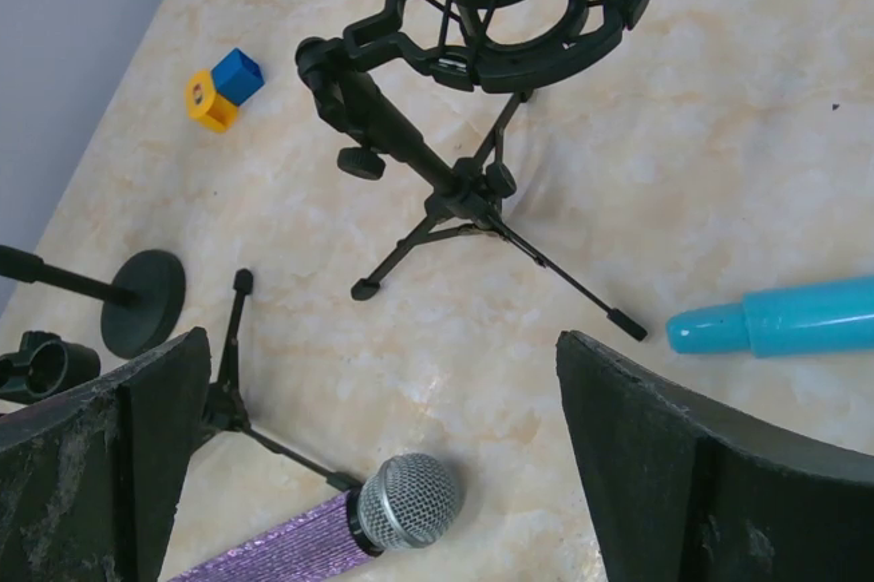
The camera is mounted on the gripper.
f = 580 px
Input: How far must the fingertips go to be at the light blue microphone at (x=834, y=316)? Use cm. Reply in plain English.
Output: Approximately 21.7 centimetres.
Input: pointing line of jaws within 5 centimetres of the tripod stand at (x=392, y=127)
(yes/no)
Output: Yes
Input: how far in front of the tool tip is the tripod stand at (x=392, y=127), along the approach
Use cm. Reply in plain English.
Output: About 13.7 centimetres along the axis.
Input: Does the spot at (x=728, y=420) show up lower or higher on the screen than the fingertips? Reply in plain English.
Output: In the photo, the spot at (x=728, y=420) appears lower than the fingertips.
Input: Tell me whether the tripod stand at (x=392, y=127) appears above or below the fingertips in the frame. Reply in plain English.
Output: The tripod stand at (x=392, y=127) appears above the fingertips in the frame.
